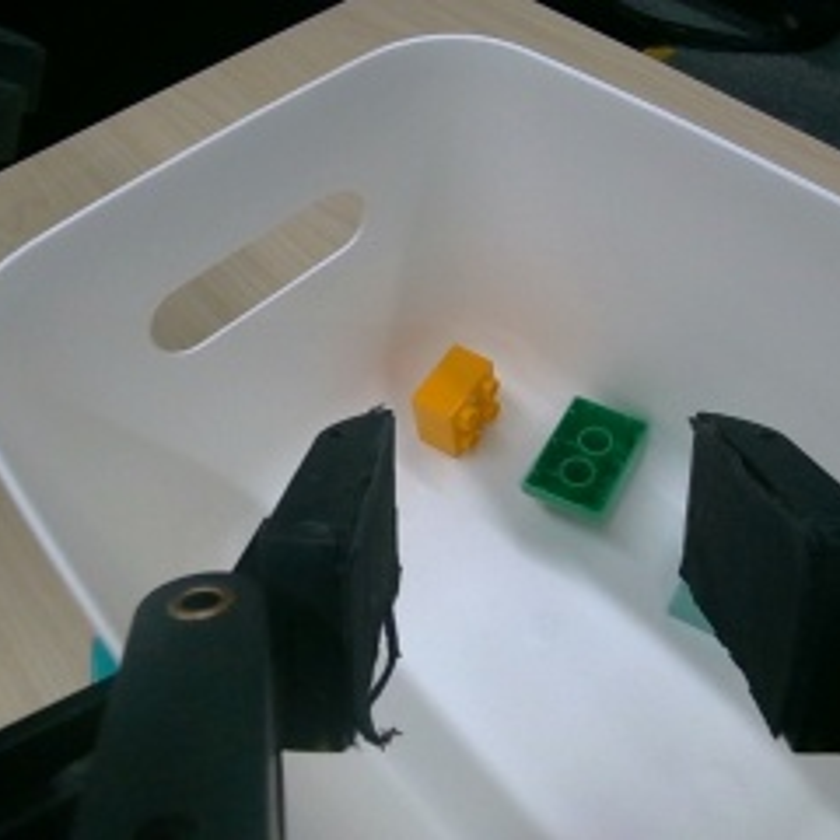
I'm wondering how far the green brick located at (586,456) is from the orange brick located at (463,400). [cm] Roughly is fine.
Approximately 5 centimetres.
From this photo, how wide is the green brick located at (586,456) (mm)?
Approximately 30 millimetres.
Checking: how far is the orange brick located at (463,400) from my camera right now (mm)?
Approximately 293 millimetres.
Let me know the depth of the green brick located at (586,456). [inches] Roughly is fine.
Approximately 11 inches.
